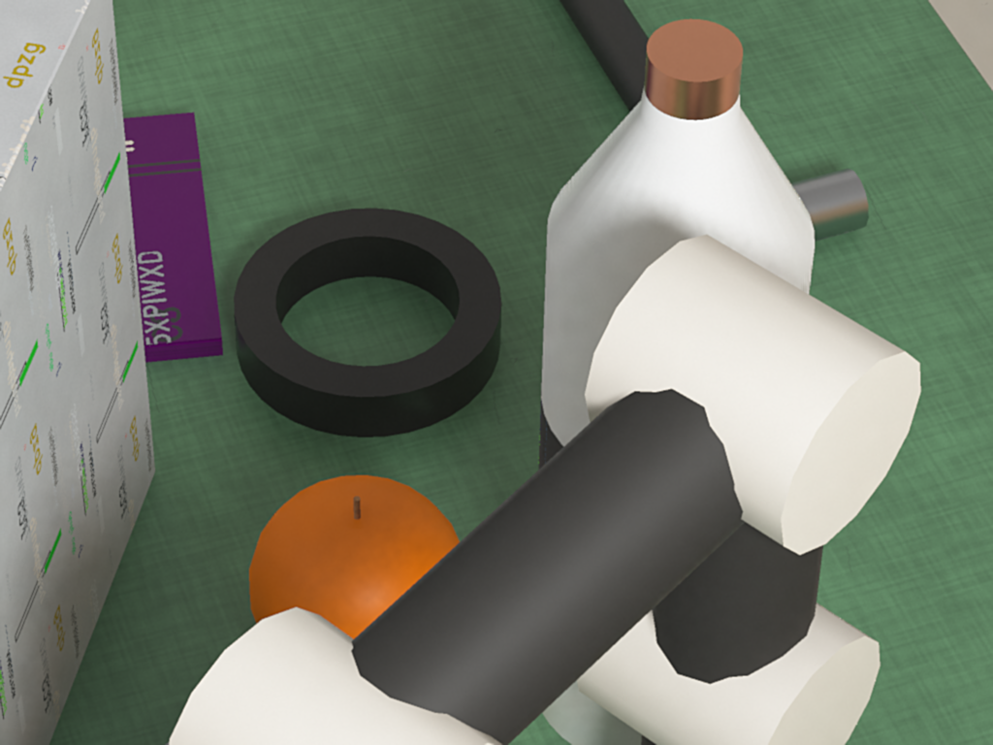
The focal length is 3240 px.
* **the spot at pixel [302, 399] z-depth (meters):** 1.31
* **the spot at pixel [231, 508] depth estimate (meters):** 1.29
* **sensor-to-spot at pixel [545, 214] distance (meters):** 1.41
* **lens-to-spot at pixel [526, 412] distance (meters):** 1.33
